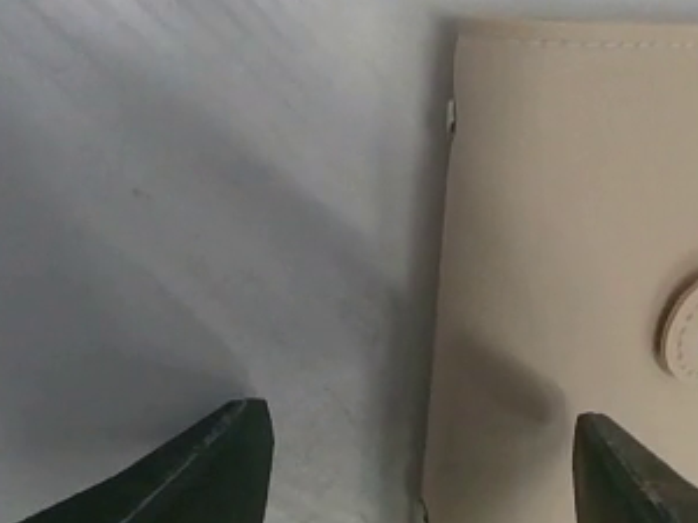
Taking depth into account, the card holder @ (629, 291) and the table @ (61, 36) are 3.7 inches apart.
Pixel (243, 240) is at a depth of 5.7 inches.
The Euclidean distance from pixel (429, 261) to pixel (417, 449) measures 1.5 inches.
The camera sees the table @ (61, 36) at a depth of 5.0 inches.
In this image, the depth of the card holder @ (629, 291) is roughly 5.9 inches.
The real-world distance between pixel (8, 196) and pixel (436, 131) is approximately 2.6 inches.
